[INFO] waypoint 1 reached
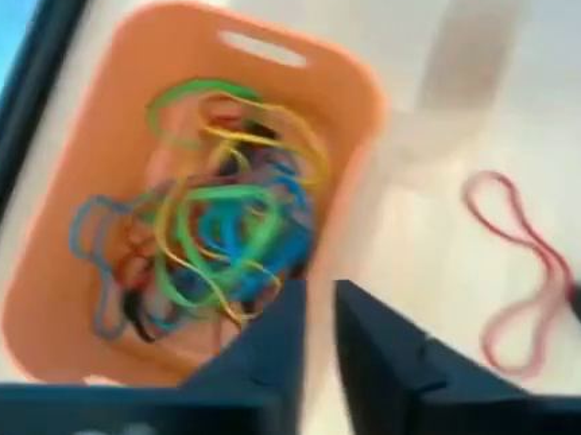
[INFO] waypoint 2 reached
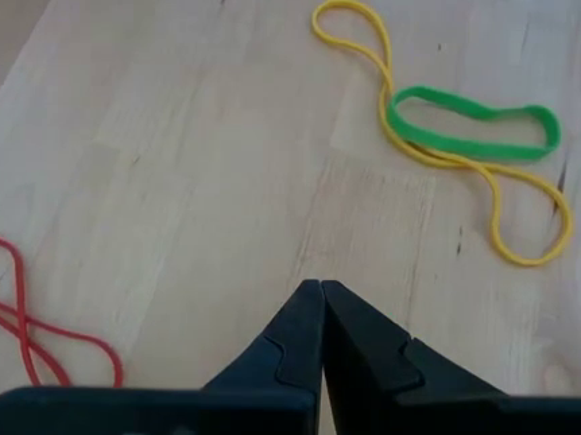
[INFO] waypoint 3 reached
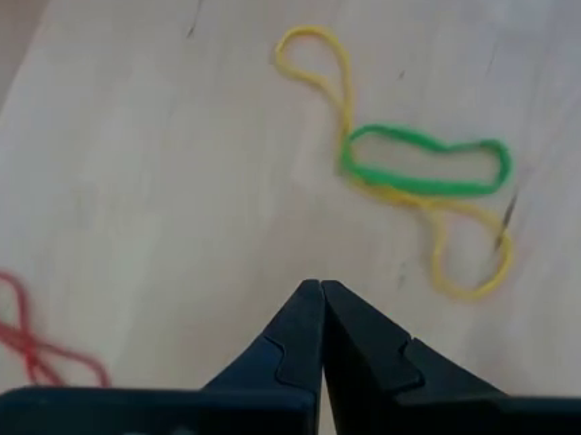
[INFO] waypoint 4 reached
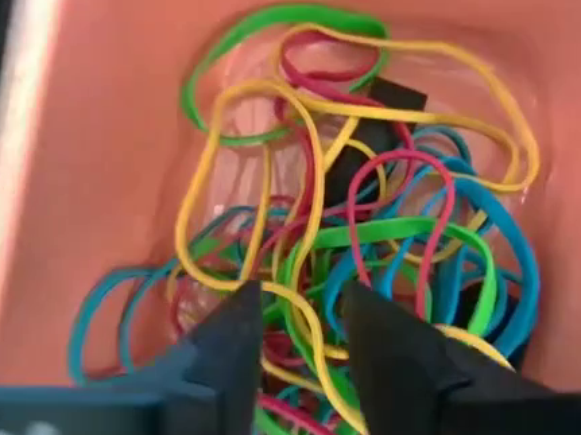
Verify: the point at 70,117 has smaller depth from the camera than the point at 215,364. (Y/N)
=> N
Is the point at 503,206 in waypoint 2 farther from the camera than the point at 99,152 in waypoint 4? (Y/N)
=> Y
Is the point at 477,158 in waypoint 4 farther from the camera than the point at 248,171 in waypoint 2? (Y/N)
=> N
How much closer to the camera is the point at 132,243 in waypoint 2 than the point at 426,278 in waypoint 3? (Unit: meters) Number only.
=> 0.031
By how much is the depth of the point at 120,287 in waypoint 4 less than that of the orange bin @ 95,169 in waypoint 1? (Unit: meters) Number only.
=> 0.106
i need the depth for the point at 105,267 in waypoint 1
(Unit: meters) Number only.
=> 0.263
